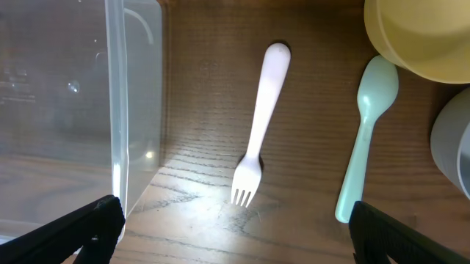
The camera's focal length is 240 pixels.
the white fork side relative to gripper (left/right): Right
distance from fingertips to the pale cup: 18.2 cm
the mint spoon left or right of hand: Right
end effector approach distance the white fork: 12.9 cm
